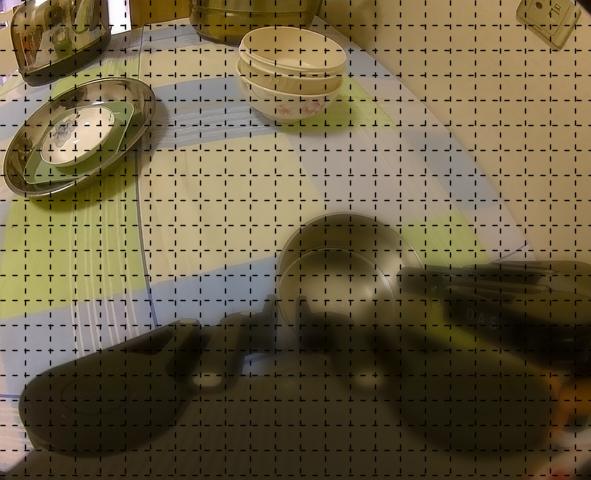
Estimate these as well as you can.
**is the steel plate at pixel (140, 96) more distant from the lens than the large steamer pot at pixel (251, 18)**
No

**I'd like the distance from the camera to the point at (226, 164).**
~268 mm

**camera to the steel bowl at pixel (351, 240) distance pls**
~211 mm

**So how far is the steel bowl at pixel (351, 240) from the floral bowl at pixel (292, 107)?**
~148 mm

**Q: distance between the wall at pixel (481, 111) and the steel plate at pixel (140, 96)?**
~489 mm

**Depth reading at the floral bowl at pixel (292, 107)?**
~258 mm

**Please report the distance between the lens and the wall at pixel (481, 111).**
~323 mm

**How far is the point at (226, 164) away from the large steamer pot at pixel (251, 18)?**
~307 mm

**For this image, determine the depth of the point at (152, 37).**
~419 mm

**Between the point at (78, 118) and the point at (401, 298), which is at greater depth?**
The point at (78, 118)

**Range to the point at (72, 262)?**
~189 mm

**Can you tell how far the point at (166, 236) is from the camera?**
~219 mm

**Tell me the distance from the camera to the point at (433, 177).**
~316 mm

